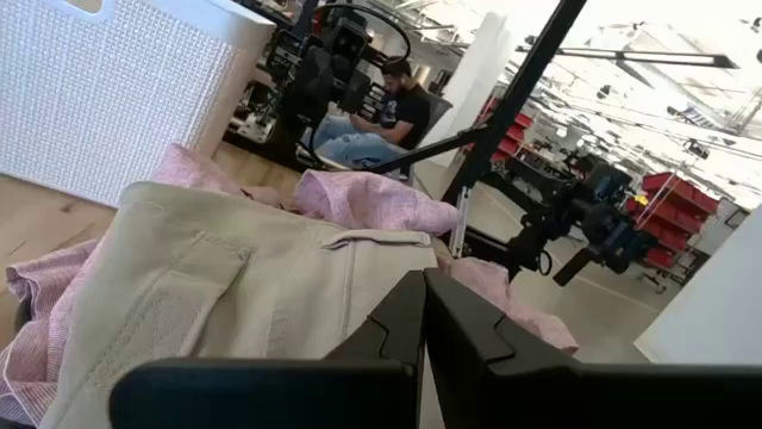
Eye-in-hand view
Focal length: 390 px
How far do the arm's fingertips sit from the pink garment at (478, 273)?
30.9 centimetres
